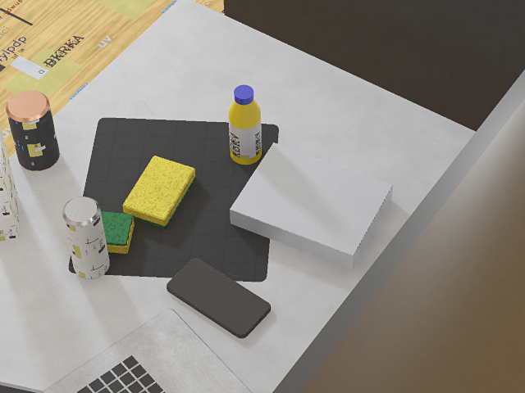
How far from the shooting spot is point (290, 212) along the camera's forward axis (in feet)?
6.24

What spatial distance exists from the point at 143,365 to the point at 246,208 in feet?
0.97

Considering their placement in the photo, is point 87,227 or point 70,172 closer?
point 87,227

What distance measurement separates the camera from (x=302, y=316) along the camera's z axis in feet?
5.99

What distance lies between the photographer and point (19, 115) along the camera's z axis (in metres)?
1.92

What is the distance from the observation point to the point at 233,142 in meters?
1.98

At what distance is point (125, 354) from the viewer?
5.826 ft

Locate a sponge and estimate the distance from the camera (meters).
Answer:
(159, 191), 1.946 meters

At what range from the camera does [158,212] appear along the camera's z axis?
6.300 ft

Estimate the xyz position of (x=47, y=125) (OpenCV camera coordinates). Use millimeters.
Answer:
(-327, -108, 1946)

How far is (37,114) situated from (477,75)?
0.74 metres

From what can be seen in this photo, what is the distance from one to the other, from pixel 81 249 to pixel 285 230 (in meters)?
0.30

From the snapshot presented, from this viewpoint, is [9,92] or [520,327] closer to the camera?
[520,327]

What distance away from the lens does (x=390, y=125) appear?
206.0cm

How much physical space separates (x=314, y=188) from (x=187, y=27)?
1.477ft

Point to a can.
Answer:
(86,237)

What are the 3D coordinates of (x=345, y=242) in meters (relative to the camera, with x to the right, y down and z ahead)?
(0.121, 0.068, 1.865)

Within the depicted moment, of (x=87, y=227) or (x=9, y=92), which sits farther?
(x=9, y=92)

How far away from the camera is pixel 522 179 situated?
1530 millimetres
